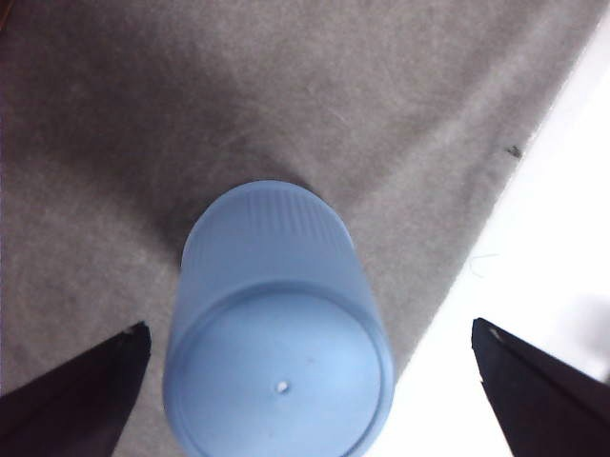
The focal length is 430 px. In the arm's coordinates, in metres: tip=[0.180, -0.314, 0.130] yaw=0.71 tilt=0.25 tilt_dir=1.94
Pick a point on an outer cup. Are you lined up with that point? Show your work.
Outer cup: pixel (280, 368)
Going straight down, the gripper lands at: (315, 332)
Error right in the image ≈ -0.011 m
Error up in the image ≈ -0.002 m
Image right, in the arm's axes = (cos(yaw), sin(yaw)) = (cos(0.71), sin(0.71)) = (0.758, 0.652)
Image up, in the arm's axes = (-sin(yaw), cos(yaw)) = (-0.652, 0.758)
Move = error right × image right + error up × image up = -0.011 × (0.758, 0.652) + (-0.002) × (-0.652, 0.758) = (-0.007, -0.009) m
Goal = tip + move = (0.180, -0.314) + (-0.007, -0.009) = (0.173, -0.323) m
Distance to move = √((-0.007)² + (-0.009)²) = 0.011 m
Lined up (within 0.02 m)? 0.011 < 0.02, so yes
